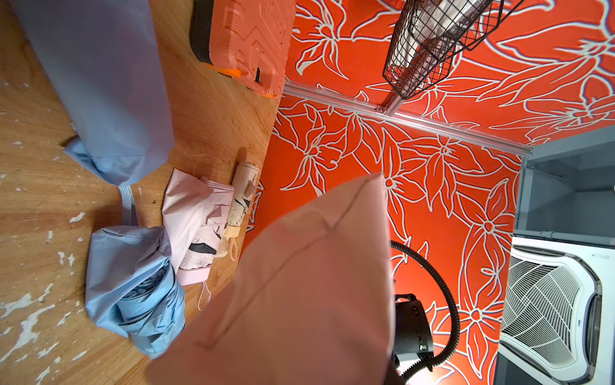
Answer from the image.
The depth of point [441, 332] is 29 inches.
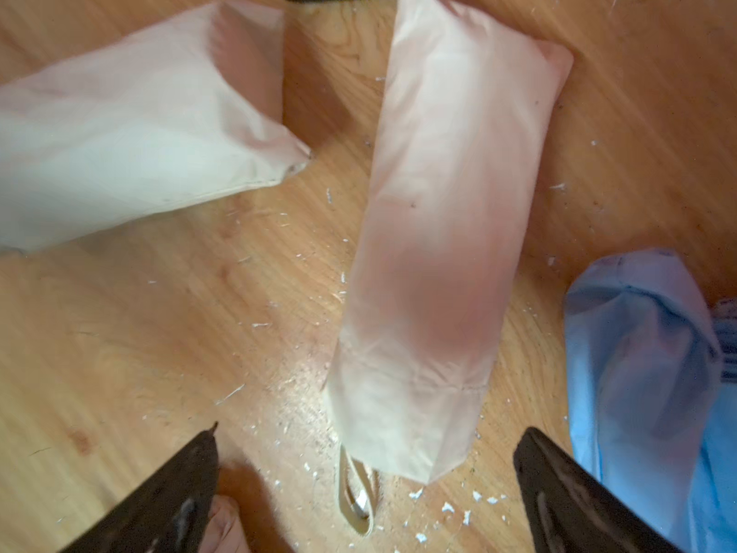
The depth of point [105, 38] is 6 inches.
